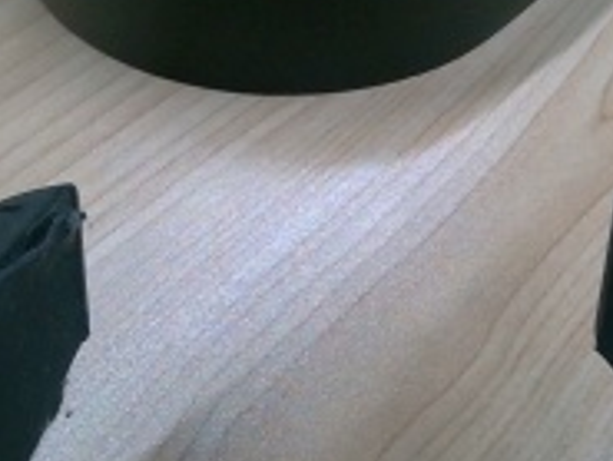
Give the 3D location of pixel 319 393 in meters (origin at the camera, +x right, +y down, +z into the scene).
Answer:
(0.002, 0.028, 0.126)

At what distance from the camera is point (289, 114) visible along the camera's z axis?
0.527 feet

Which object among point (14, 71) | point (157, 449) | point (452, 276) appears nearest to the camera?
point (157, 449)

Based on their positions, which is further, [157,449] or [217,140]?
[217,140]

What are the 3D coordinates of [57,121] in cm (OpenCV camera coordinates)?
(-5.6, -2.5, 15.7)

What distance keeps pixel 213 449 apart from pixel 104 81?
90 mm

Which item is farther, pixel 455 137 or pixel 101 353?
pixel 455 137

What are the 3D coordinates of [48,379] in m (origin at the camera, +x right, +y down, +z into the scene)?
(-0.031, 0.018, 0.086)

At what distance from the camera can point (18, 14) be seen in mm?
175

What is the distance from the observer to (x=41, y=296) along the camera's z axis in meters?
0.081

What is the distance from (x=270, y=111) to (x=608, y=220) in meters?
0.075

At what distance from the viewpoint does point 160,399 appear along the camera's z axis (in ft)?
0.407

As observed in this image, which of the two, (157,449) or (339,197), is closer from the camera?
(157,449)

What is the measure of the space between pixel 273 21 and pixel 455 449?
0.288ft

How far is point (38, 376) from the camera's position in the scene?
8.3 centimetres

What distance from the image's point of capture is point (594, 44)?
0.177 meters

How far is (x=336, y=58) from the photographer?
0.155 metres

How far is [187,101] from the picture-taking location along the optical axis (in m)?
0.162

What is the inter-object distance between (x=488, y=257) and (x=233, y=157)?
56 mm

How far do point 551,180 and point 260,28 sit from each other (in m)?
0.069

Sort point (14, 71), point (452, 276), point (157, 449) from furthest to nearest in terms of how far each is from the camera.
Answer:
point (14, 71) → point (452, 276) → point (157, 449)

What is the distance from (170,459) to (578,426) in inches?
2.69

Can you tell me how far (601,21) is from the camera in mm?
181
